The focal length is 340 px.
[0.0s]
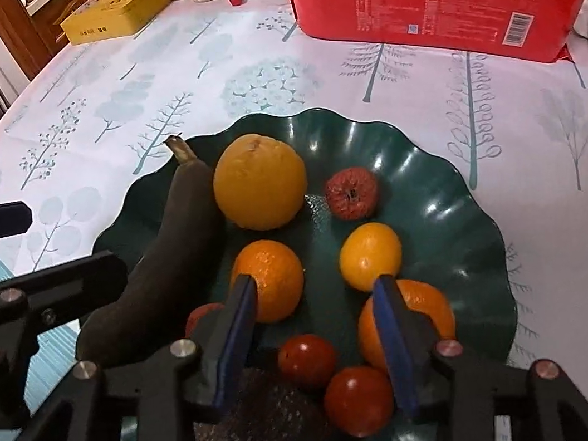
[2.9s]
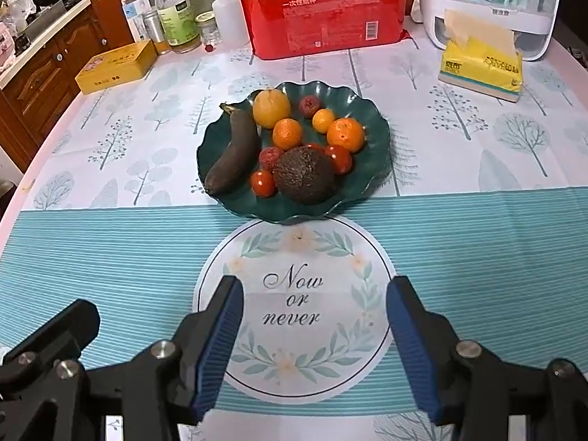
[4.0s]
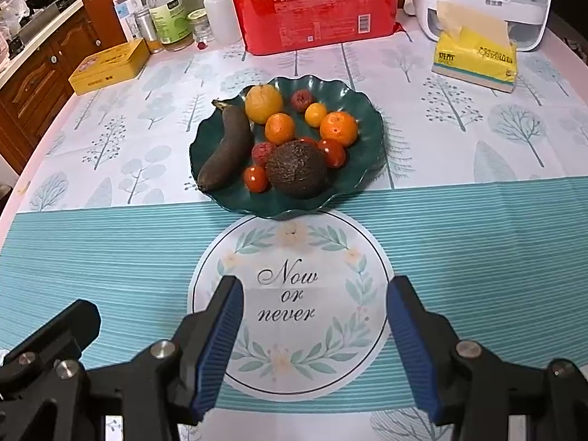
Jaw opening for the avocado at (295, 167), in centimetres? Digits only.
6

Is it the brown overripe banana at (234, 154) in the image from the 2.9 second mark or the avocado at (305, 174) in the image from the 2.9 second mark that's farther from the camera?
brown overripe banana

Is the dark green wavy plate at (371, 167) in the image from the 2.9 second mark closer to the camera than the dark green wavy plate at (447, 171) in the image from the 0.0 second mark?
No.

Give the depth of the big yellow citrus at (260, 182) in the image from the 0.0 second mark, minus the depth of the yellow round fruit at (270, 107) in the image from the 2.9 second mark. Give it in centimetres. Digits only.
-26

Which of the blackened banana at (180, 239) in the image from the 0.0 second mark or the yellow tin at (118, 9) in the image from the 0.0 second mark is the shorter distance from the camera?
blackened banana

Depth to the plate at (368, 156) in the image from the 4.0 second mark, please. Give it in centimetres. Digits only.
38

